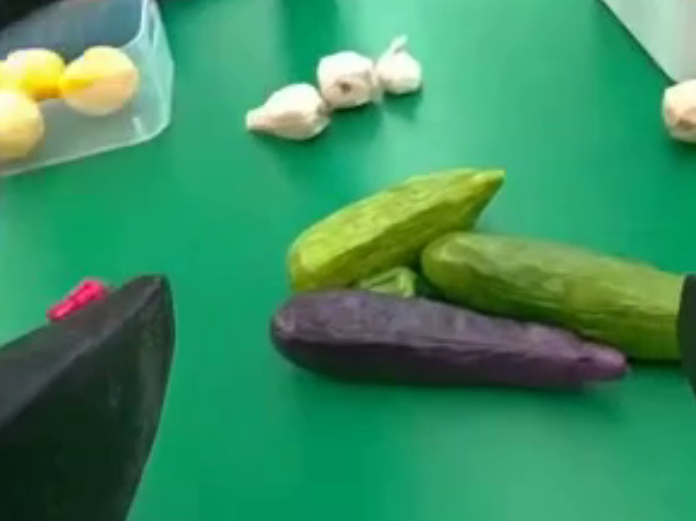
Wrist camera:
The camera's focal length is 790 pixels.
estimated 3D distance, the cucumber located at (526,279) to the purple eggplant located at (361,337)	0.087 metres.
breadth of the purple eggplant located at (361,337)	0.038 metres.
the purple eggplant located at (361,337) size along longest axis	0.166 metres.
